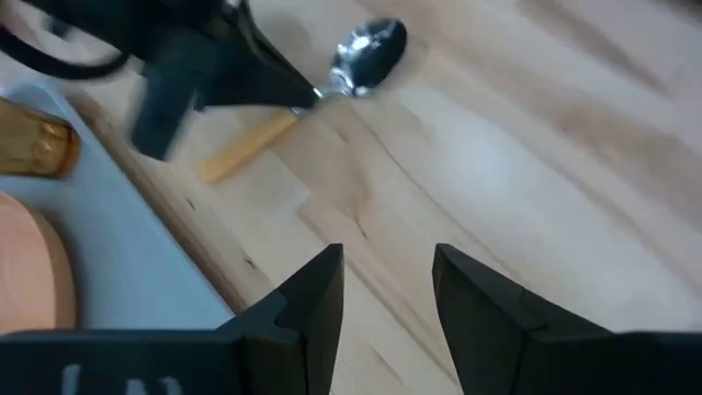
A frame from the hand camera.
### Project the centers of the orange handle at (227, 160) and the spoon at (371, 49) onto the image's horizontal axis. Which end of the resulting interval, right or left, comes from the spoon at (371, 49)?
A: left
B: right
B

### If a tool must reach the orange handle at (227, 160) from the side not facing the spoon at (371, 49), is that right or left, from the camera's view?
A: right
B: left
B

